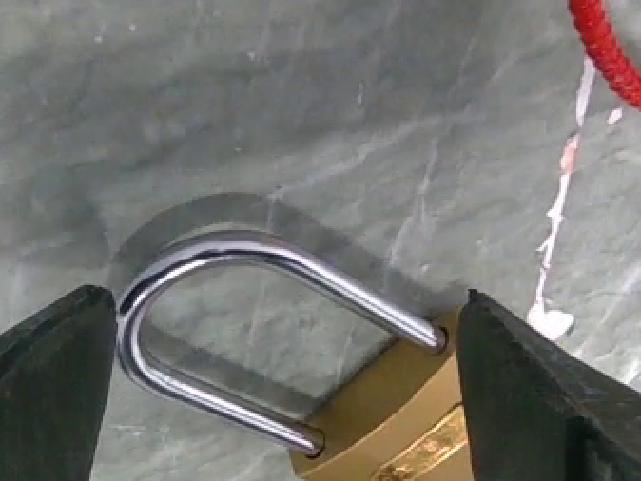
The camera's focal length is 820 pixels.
The spot at pixel <33, 470> sits 4.2 inches from the camera.
The spot at pixel <417, 202> sits 6.8 inches from the camera.
Looking through the camera, the spot at pixel <295, 354> is about 7.6 inches away.
Measured from the camera, the spot at pixel <638, 329> sits behind the spot at pixel <18, 173> by 3.4 inches.
A straight line from the spot at pixel <638, 329> to the spot at pixel <567, 324> would be 1.0 inches long.
In the comparison between the spot at pixel <440, 259> and the spot at pixel <567, 324>, the closer to the camera is the spot at pixel <440, 259>.
In the real scene, the spot at pixel <18, 173> and the spot at pixel <33, 470> are separated by 2.2 inches, point to point.
